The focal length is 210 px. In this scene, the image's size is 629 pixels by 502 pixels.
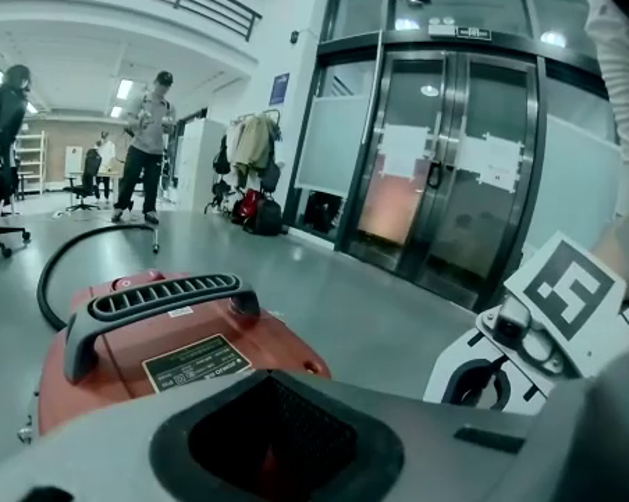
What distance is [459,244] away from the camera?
1904mm

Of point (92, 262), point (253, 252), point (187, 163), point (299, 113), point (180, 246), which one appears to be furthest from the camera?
point (187, 163)

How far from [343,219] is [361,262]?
1.777 feet

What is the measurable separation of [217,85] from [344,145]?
3.111 m

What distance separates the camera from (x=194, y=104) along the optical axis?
168.32 inches

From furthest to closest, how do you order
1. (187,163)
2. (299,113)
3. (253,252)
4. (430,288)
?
(187,163) > (299,113) > (430,288) > (253,252)

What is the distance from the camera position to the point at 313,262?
6.350 ft

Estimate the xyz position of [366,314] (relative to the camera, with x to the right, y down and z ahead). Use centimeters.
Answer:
(31.6, 37.3, 122.4)

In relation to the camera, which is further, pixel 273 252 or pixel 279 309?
pixel 273 252

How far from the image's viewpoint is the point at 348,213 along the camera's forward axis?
8.115ft

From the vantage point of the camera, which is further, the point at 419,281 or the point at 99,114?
the point at 99,114

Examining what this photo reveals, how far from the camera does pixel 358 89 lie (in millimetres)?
2338

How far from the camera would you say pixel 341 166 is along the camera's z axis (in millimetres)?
2540

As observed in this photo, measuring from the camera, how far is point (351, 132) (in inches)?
94.92

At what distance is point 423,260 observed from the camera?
82.84 inches

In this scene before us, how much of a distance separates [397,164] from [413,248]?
87.4 cm

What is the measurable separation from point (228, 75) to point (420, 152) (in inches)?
131.38

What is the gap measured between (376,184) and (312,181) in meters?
0.880

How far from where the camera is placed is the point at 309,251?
2.294m

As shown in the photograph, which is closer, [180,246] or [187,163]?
[180,246]

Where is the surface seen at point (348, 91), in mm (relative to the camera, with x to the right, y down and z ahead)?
(516, -2042, 2414)

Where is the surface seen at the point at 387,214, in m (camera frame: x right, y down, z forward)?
(0.790, -0.390, 2.280)

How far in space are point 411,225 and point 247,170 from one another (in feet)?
6.575
